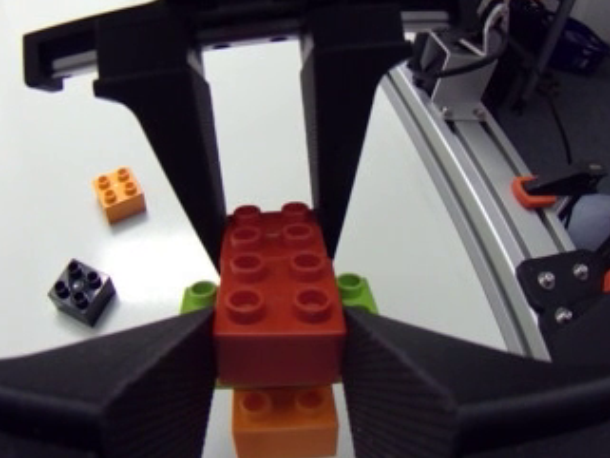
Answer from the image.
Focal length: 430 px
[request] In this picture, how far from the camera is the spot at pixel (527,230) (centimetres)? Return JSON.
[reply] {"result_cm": 30.0}
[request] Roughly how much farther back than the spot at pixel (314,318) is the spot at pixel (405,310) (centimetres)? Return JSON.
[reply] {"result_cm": 18.6}
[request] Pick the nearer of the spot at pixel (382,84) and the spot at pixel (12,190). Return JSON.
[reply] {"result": "spot at pixel (12,190)"}
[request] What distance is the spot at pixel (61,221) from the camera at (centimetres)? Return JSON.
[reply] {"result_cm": 28.9}
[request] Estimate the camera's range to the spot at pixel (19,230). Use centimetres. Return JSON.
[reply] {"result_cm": 27.7}
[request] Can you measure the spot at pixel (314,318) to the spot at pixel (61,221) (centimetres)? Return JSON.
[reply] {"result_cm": 26.2}
